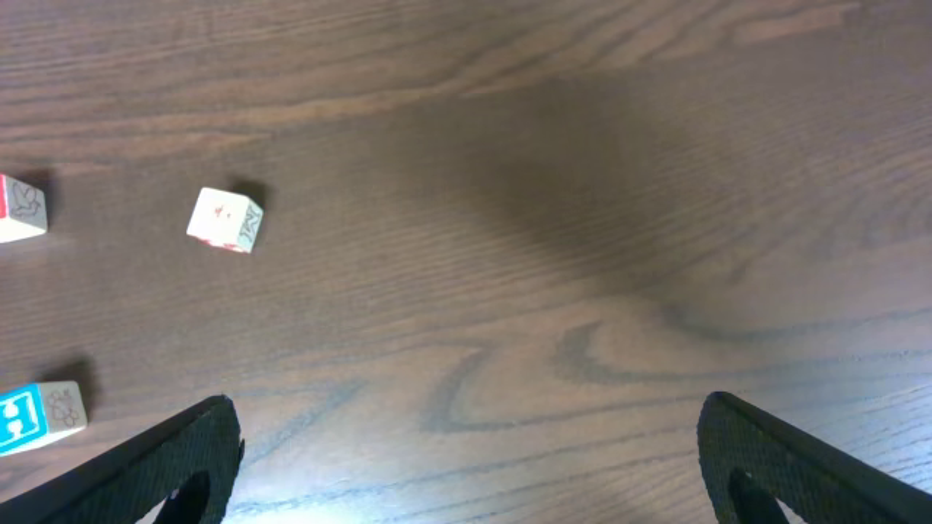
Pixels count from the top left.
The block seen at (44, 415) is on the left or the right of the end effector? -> left
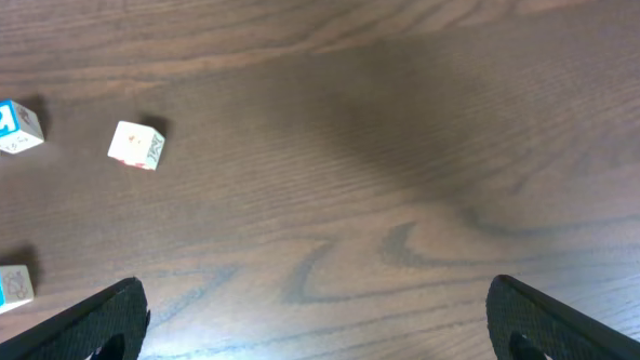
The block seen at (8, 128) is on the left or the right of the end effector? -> left
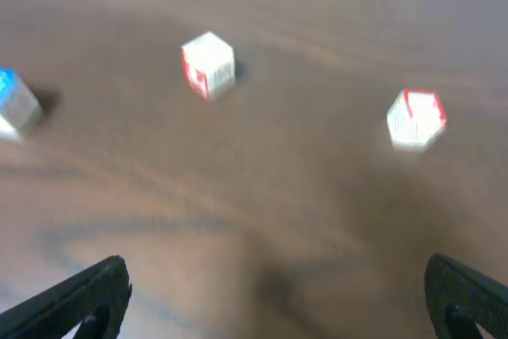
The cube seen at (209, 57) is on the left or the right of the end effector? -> left
